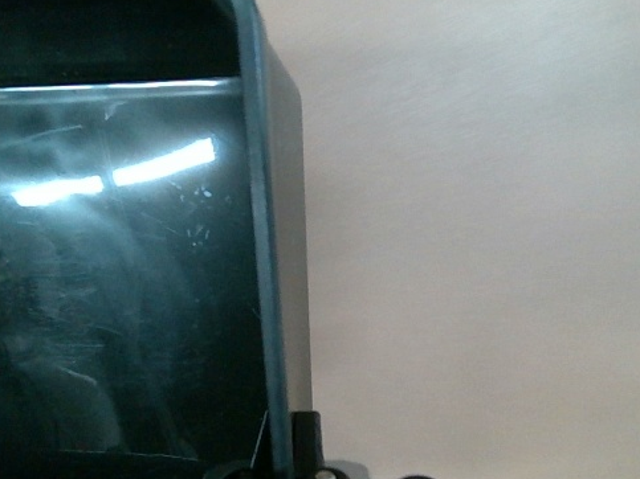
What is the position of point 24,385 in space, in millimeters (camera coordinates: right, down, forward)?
(-130, 65, 225)

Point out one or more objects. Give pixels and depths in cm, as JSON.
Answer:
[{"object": "thin wall", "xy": [278, 197], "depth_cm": 9.8}]

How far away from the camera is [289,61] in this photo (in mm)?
262

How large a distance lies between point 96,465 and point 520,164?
25.5 cm

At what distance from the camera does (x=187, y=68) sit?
0.173 metres

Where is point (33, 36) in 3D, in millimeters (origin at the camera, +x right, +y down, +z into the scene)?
(-69, -49, 126)

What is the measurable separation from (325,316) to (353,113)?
0.368 feet

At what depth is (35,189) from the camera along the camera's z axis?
20.6cm

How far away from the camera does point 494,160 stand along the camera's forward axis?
275 millimetres

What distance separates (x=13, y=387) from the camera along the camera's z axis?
22.6cm

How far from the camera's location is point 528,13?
26.1 cm

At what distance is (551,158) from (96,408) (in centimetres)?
25.8

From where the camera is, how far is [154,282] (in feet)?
0.699

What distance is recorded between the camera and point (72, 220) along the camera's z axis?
0.209 metres

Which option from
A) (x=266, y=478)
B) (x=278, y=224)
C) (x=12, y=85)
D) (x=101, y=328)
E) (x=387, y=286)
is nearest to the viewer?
(x=278, y=224)

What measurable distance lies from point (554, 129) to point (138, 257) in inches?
8.64

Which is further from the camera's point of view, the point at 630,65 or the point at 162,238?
the point at 630,65

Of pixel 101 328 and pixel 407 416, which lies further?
pixel 407 416
